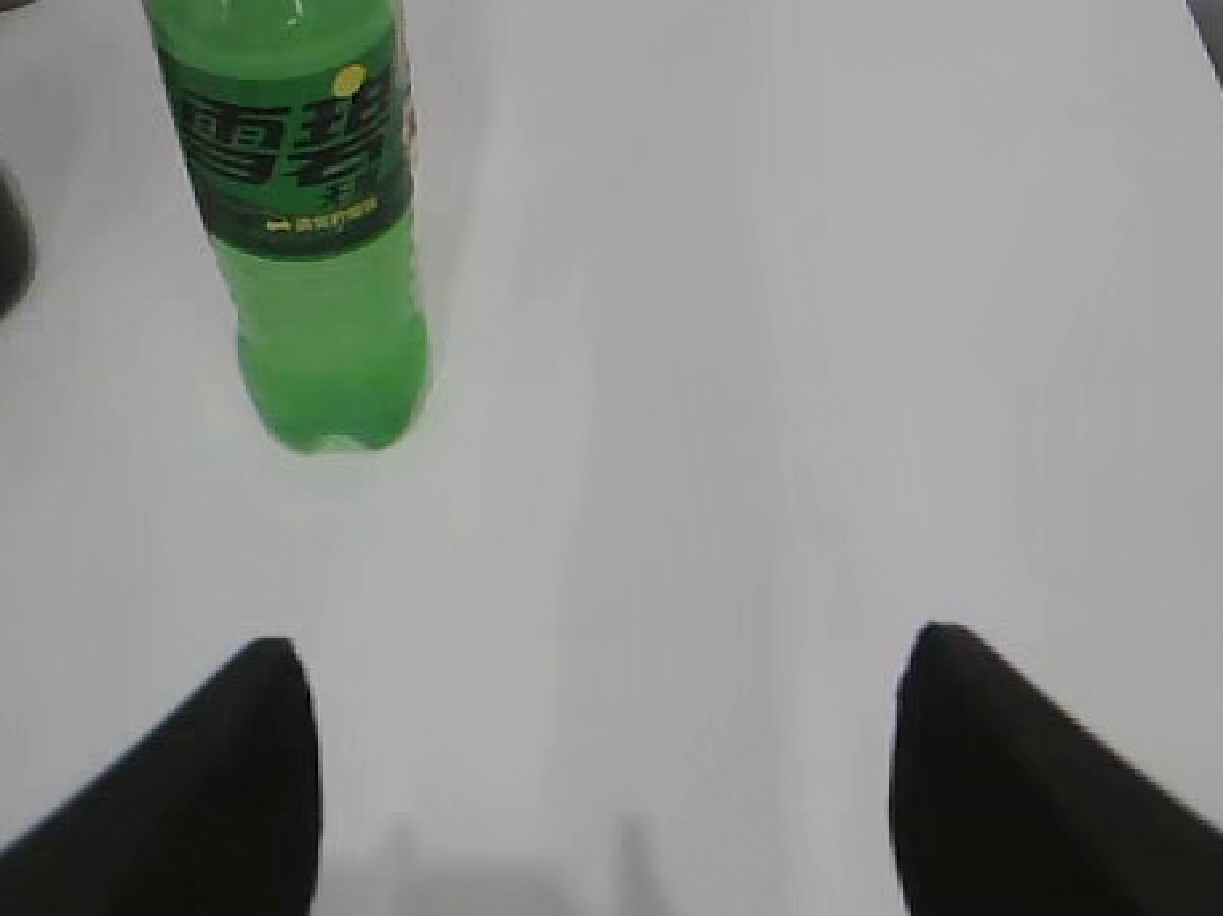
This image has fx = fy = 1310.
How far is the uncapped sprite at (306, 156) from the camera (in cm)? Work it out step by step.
Real size ≈ 5.6 cm
Edges: (187, 170), (413, 144)
Size in pixels = √((413 - 187)² + (170 - 144)²) = 227 px
Depth = focal length × real size / size in pixels = 1310 × 5.6 / 227 = 32.3 cm
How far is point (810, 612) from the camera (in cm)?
38.9
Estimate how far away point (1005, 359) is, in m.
0.453
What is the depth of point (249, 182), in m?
0.319
